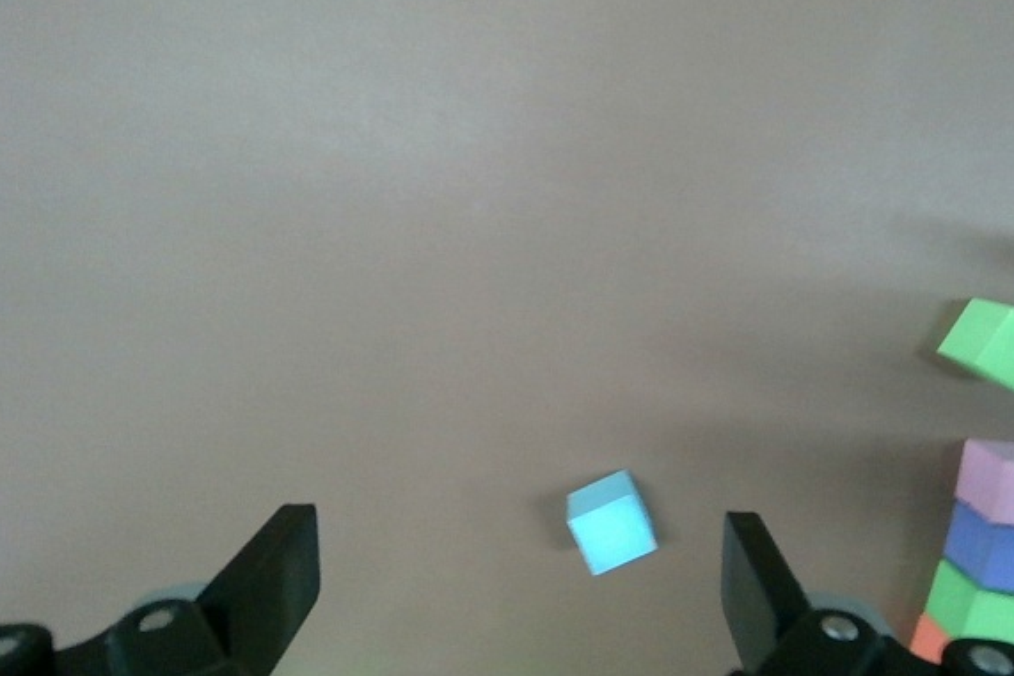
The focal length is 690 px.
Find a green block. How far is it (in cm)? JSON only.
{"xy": [995, 339], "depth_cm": 59.2}
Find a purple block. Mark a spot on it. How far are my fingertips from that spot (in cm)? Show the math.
Where the fingertips would meet: at (521, 546), depth ≈ 16.4 cm
Purple block: at (1004, 558), depth ≈ 61.5 cm
Ahead = object depth − fingertip depth = 61.5 − 16.4 = 45.1 cm
Right of the fingertips ≈ 40.7 cm
Down from the fingertips ≈ 18.3 cm
Total distance = √(ahead² + right² + down²) = √(45.1² + 40.7² + 18.3²) = 63.4 cm
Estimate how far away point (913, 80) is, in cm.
63.0
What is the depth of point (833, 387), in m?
0.665
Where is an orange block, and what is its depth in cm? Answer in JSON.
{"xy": [927, 643], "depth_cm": 67.2}
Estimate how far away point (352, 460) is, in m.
0.670
